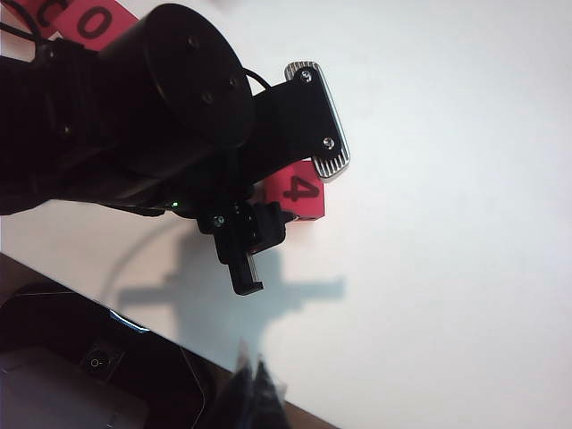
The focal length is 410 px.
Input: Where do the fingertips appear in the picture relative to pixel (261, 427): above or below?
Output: above
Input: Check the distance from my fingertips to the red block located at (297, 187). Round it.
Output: 0.26 metres
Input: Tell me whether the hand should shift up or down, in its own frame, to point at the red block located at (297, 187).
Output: down
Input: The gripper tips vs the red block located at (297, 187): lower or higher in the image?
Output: lower
